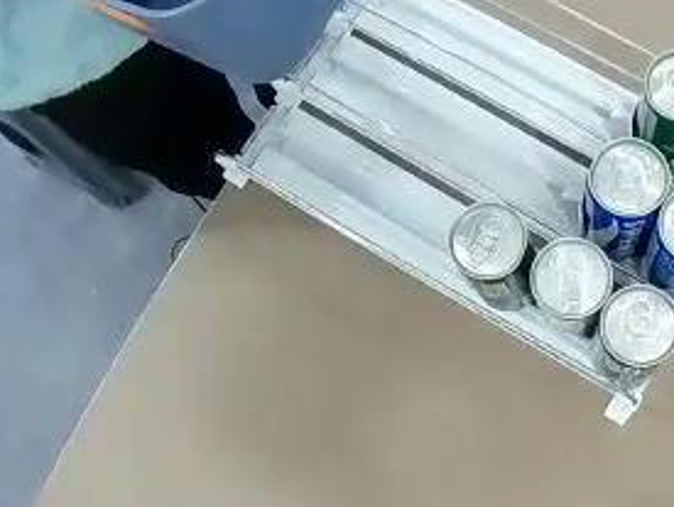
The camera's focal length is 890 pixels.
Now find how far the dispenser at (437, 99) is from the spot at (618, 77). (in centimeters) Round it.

15 cm

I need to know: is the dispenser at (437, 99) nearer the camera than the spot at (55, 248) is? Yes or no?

yes

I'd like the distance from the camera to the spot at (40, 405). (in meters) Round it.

1.71 m

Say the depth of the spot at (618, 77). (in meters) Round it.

0.68 m

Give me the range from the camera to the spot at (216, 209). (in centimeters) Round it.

74 cm

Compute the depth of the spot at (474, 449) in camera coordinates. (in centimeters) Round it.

65 cm

